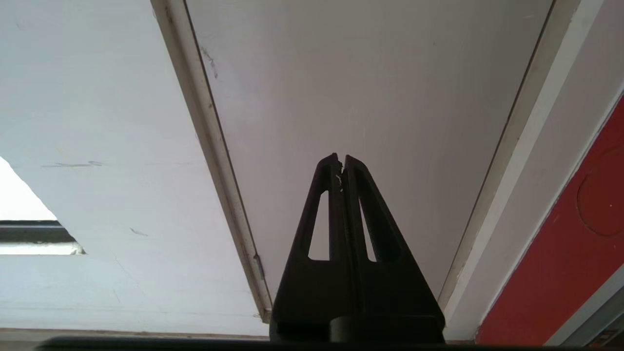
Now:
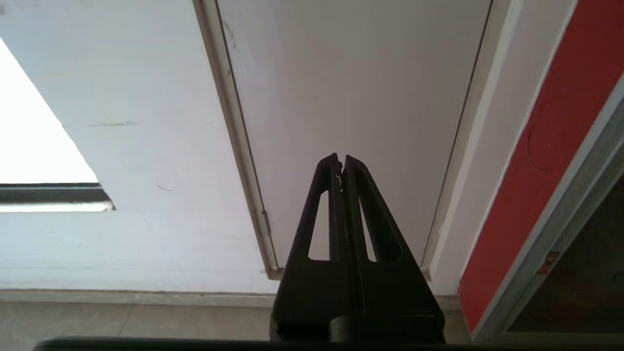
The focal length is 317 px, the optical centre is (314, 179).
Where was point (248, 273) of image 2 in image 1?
[240, 316]
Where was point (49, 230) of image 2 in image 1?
[10, 272]
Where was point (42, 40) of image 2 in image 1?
out of view
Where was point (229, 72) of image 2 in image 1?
[210, 106]
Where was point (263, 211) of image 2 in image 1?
[256, 255]
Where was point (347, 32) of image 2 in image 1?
[357, 60]
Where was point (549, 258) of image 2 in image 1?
[602, 336]
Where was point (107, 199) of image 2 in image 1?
[74, 241]
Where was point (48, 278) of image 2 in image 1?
[15, 318]
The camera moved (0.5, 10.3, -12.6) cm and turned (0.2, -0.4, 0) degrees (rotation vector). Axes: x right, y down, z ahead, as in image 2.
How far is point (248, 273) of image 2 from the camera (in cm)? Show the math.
Same point in image 1: (240, 316)
Lens distortion: small
With the camera's turn undone = (240, 316) rotated by (-0.2, 0.4, 0) degrees = (242, 317)
Disparity in y = 317 − 273 = 44 px
Pixels from centre = 317 − 179 = 138 px
Depth = (focal length × move down − pixels from centre × move ahead) / disparity = (317 × 10.3 − 138 × (-12.6)) / 44 = (3265.1 − (-1738.8)) / 44 = 5003.9 / 44 = 113.7 cm
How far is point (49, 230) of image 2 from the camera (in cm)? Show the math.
Same point in image 1: (10, 272)
Lens distortion: small
With the camera's turn undone = (10, 272) rotated by (-0.2, 0.4, 0) degrees = (14, 273)
Disparity in y = 273 − 230 = 43 px
Pixels from centre = 273 − 179 = 94 px
Depth = (focal length × move down − pixels from centre × move ahead) / disparity = (317 × 10.3 − 94 × (-12.6)) / 43 = (3265.1 − (-1184.4)) / 43 = 4449.5 / 43 = 103.5 cm
